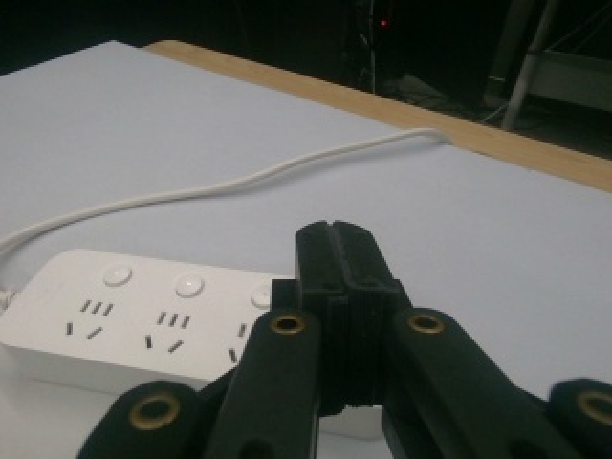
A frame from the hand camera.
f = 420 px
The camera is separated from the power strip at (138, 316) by 20.9 cm.
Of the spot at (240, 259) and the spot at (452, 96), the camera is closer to the spot at (240, 259).
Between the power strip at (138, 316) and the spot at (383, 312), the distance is 16.8 cm.
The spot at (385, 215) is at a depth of 32.8 cm.
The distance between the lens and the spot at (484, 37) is 172.2 cm.
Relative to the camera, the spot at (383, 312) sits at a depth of 7.7 cm.
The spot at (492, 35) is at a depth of 169.3 cm.
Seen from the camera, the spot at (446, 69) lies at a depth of 190.6 cm.
